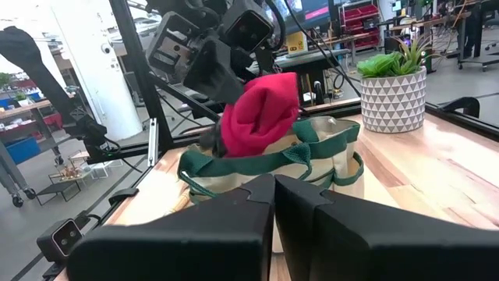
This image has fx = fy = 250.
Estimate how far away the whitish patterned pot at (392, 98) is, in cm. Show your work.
Actual span: about 12.0 cm
Opposite edges: (393, 77), (393, 132)
Span in the image = 132 - 77 = 55 px
Depth = focal length * actual span / span in the image = 250 * 12.0 / 55 = 54.5 cm
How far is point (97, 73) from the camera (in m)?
3.741
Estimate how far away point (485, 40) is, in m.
4.234
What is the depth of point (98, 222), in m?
0.474
